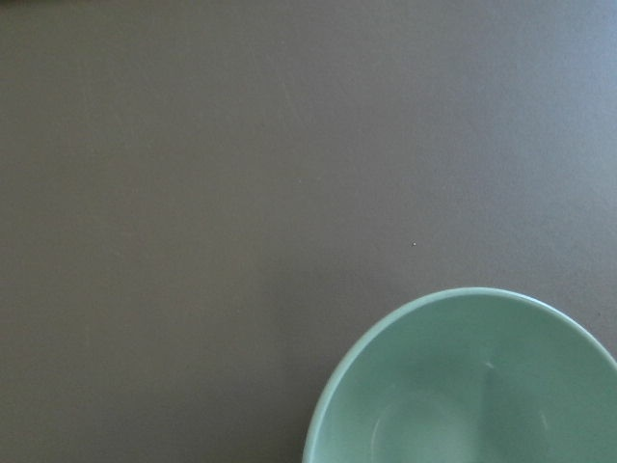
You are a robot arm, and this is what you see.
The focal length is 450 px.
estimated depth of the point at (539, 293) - 217 millimetres.
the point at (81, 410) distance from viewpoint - 175 millimetres.
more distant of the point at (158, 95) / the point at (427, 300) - The point at (158, 95).
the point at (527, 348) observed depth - 194 millimetres.
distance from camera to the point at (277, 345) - 192 millimetres.
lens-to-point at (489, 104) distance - 239 millimetres.
